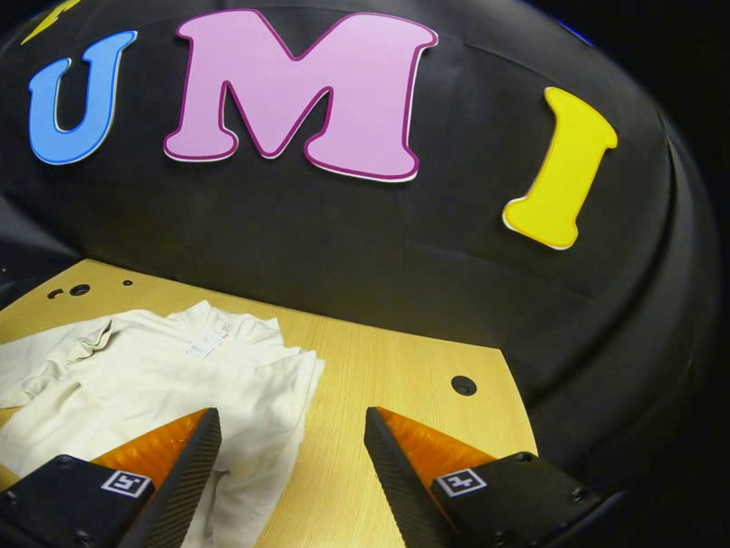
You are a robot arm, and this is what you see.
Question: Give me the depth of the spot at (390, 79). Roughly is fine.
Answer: About 290 mm

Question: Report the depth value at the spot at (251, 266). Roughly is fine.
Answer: About 498 mm

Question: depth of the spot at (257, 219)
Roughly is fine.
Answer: About 423 mm

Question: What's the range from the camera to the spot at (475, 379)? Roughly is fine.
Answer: About 493 mm

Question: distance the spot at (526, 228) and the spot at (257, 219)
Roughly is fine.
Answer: About 434 mm

